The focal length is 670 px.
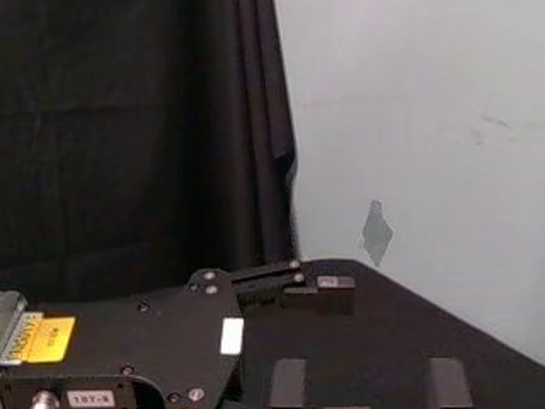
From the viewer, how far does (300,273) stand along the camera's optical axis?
12.53 inches

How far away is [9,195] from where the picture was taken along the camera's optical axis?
0.79 m

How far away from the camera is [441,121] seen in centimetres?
57.2

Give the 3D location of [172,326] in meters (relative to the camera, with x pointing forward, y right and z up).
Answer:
(0.291, -0.041, -0.051)

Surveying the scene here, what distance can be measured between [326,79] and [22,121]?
1.134ft

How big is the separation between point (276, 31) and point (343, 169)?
0.20 metres

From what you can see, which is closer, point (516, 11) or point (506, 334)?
point (516, 11)

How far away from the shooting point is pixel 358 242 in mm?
751

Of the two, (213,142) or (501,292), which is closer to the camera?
(501,292)

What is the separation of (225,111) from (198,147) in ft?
0.25

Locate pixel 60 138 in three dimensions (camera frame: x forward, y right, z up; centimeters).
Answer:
(80.3, -24.5, 7.7)

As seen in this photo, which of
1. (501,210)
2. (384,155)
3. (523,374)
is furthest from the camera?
(384,155)

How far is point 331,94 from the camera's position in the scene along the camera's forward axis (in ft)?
2.45

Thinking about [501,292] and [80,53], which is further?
[80,53]

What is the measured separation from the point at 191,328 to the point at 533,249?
0.31 metres

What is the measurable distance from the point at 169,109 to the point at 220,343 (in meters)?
0.61

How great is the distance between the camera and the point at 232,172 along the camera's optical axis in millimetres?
838

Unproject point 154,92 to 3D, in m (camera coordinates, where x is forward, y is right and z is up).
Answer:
(0.839, -0.144, 0.138)

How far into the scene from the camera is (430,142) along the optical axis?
0.59 meters

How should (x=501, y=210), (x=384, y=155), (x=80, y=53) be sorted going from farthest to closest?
(x=80, y=53), (x=384, y=155), (x=501, y=210)

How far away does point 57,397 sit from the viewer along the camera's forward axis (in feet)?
0.91

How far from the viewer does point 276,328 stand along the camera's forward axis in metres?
0.56

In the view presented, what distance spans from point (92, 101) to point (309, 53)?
0.858ft
